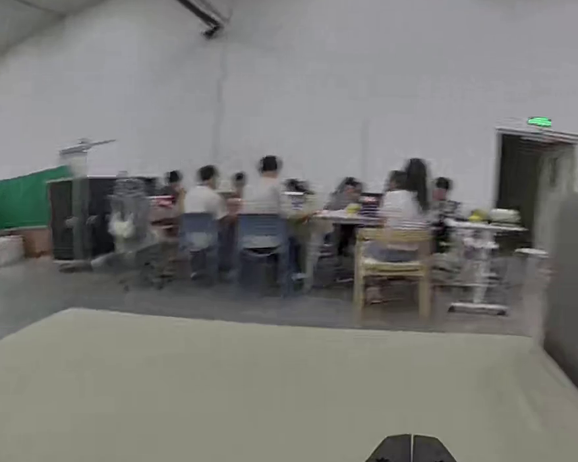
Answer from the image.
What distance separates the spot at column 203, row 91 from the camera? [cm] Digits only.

617

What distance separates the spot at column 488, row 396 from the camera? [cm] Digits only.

72

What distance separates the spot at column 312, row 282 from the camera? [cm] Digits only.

394

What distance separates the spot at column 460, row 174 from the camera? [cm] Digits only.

538

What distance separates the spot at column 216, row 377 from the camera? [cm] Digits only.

92

